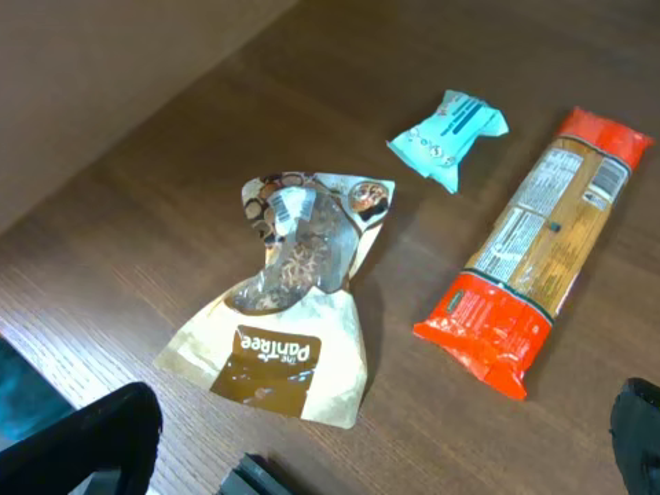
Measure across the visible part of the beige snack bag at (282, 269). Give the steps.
Physical size ≈ 19.8 cm
Edges: (253, 406), (303, 174)
Size in the image = √((303 − 253)² + (406 − 174)²) = 237 px
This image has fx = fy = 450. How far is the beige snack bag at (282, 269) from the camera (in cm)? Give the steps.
Depth = focal length × physical size ÷ size in the image = 450 × 19.8 ÷ 237 = 37.6 cm
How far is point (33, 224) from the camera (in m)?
0.445
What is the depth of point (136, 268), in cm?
41.7
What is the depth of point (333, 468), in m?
0.330
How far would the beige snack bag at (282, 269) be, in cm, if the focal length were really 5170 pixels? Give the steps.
Depth = focal length × physical size ÷ size in the image = 5170 × 19.8 ÷ 237 = 431.9 cm
